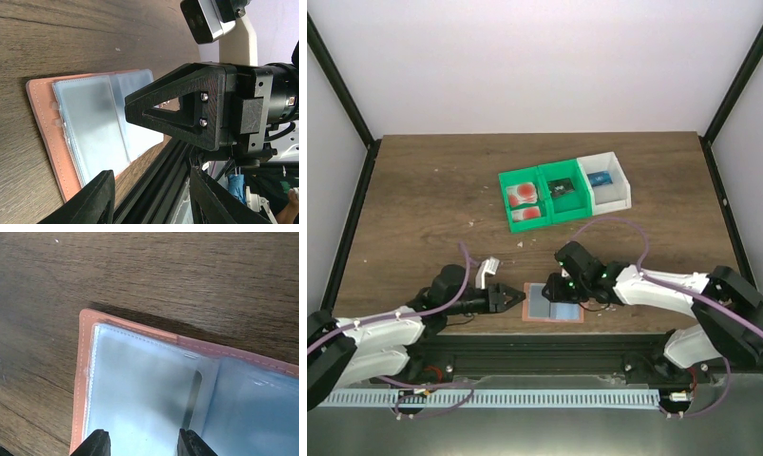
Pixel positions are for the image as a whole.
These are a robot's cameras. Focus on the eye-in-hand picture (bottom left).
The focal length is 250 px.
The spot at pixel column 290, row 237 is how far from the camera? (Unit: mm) 90 mm.
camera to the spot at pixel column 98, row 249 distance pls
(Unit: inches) 5.2 in.
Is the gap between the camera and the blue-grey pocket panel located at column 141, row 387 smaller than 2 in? No.
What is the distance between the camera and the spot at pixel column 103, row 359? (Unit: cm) 12.7 cm.
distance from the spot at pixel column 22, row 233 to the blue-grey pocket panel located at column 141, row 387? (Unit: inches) 5.0 in.
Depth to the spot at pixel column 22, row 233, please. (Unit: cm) 16.1 cm.
